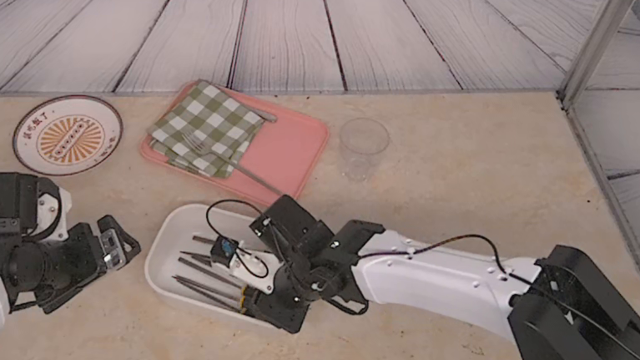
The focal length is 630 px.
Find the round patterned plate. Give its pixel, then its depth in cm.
(58, 134), 117.4 cm
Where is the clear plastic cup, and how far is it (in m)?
(360, 139), 1.118 m
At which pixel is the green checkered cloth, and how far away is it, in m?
(207, 129), 1.157 m
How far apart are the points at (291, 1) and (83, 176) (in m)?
0.478
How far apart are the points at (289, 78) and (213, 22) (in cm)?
20.4
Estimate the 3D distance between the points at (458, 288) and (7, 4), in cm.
90.4
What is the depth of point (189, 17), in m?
1.135
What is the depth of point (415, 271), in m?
0.588
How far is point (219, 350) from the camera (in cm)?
90.9
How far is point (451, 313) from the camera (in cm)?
57.4
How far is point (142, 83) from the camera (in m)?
1.253
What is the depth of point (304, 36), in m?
1.170
